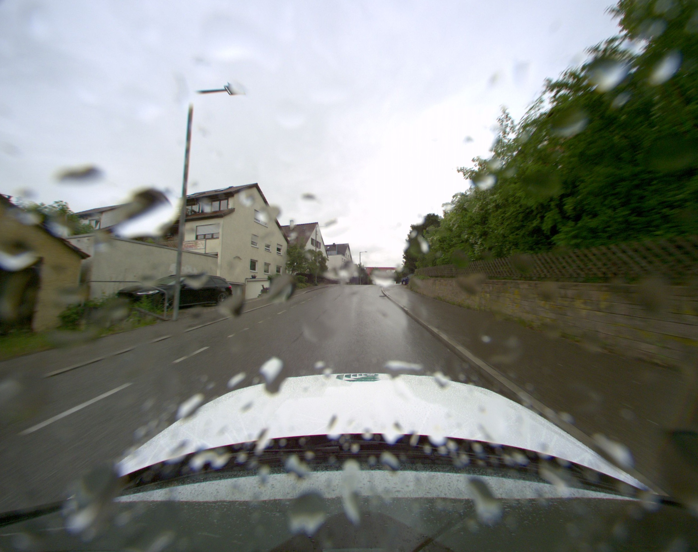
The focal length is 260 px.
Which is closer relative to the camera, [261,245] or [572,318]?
[572,318]

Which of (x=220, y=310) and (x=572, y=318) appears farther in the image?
(x=220, y=310)

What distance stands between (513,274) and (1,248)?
15.5m

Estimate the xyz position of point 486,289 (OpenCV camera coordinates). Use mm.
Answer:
(4618, 528, 9095)

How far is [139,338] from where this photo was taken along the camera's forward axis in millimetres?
6247

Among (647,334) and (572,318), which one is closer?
(647,334)

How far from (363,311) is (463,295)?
4289mm

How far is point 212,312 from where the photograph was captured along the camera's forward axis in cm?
1062

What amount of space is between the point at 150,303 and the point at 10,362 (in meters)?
5.19

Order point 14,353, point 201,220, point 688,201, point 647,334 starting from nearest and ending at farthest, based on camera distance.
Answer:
point 647,334 < point 688,201 < point 14,353 < point 201,220

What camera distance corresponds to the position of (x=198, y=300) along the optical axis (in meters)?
11.5

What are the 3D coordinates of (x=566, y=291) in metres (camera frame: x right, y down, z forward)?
(4.54, 0.36, 5.57)

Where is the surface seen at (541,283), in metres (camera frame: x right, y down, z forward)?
(4.56, 0.23, 6.35)

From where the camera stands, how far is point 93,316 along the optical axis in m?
8.94

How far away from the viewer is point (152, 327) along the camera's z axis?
768 centimetres

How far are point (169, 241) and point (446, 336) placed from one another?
2674 cm

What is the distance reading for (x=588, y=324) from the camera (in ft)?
16.4

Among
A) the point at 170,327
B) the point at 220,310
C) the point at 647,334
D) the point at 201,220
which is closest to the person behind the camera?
the point at 647,334

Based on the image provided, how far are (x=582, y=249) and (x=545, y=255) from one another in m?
1.03

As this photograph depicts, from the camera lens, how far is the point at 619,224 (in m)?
5.39

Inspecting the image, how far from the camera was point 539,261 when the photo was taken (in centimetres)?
652

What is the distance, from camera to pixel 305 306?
43.0 ft

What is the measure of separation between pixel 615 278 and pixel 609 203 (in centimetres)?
178
